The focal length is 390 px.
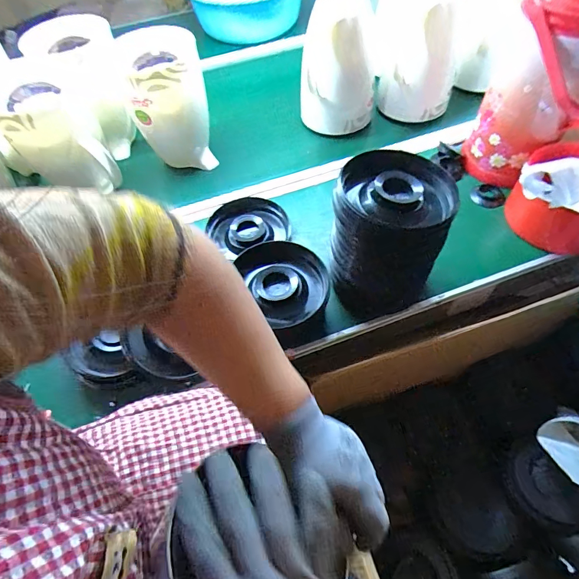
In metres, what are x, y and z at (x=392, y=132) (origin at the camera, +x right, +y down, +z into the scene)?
(0.237, -0.359, 0.889)

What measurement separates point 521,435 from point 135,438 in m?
0.71

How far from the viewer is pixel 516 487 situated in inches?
28.72

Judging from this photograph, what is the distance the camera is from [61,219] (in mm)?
255

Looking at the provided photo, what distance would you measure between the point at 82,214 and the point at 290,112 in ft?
3.07

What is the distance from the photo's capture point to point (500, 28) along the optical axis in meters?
0.91

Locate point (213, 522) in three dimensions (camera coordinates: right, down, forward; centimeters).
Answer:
(-5.1, 15.6, 25.9)

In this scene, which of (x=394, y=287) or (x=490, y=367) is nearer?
(x=394, y=287)

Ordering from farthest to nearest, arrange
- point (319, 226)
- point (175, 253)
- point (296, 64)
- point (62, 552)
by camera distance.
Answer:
1. point (296, 64)
2. point (319, 226)
3. point (175, 253)
4. point (62, 552)

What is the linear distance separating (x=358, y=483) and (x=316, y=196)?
0.59 metres

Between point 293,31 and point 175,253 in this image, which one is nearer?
point 175,253

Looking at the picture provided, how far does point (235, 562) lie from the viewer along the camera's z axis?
0.25 m

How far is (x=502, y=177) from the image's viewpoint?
76.2cm

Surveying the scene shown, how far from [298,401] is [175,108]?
59.6 cm

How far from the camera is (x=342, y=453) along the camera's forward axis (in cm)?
33.7

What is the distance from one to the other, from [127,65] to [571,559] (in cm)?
112.4

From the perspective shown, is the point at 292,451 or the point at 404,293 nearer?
the point at 292,451

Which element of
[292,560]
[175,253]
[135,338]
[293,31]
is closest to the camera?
[292,560]

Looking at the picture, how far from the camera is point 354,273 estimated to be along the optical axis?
0.59 meters

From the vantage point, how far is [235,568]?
0.803 ft

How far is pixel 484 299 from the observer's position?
0.77 metres

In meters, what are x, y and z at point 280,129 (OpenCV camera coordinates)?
(-0.025, -0.438, 1.061)

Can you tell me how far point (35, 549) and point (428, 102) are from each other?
38.49 inches
